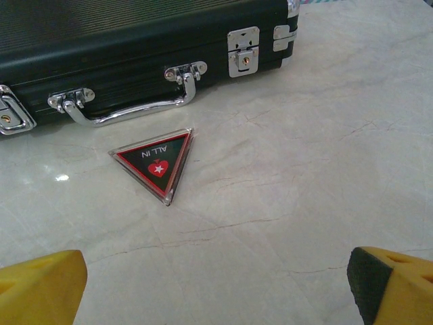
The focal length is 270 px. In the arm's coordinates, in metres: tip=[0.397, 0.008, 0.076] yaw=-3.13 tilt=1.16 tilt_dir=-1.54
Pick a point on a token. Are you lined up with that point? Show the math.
Token: pixel (157, 164)
Where the gripper would land if it went straight down: (225, 305)
Offset right in the picture ≈ -0.046 m
Offset up in the picture ≈ 0.093 m
Picture right, in the arm's axes = (cos(yaw), sin(yaw)) = (cos(-3.13), sin(-3.13)) = (-1.000, -0.012)
Picture up, in the arm's axes = (-sin(yaw), cos(yaw)) = (0.012, -1.000)
Move = offset right * picture right + offset up * picture up = -0.046 * (-1.000, -0.012) + 0.093 * (0.012, -1.000) = (0.047, -0.092) m
Goal = tip + move = (0.397, 0.008) + (0.047, -0.092) = (0.444, -0.084) m
Distance to move = sqrt(0.047^2 + (-0.092)^2) = 0.103 m
Lined up (within 0.02 m)? 0.103 >= 0.02, so no
